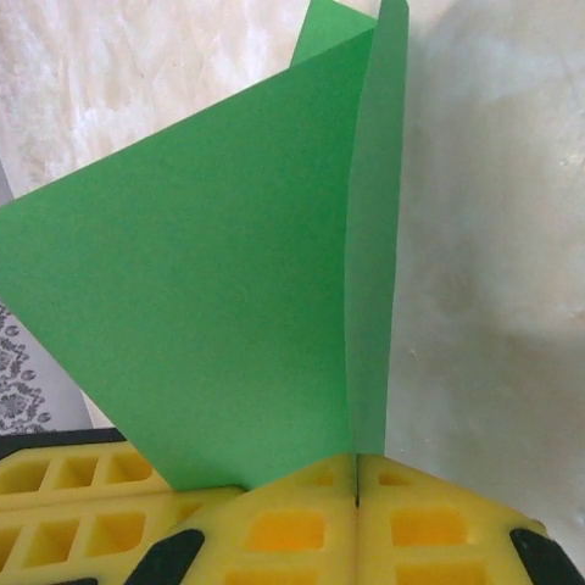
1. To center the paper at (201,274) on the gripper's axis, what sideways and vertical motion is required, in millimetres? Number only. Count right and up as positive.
[-27, 40]
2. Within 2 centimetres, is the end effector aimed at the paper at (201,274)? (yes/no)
no
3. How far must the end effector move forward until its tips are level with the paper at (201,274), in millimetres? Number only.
8
